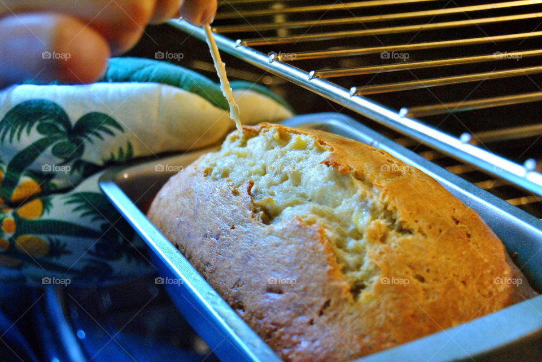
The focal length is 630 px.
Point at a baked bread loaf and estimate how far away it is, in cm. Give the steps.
Pixel: (332, 244)
Edges: (157, 197), (532, 295)
Size in the image = sqrt((532 - 157)**2 + (295 - 197)**2) = 388 px
Actual size ~ 18.0 cm
Depth = focal length * actual size / size in the image = 630 * 18.0 / 388 = 29.2 cm
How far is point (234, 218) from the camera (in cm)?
31.1
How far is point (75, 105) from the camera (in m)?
0.415
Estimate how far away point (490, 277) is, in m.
0.286
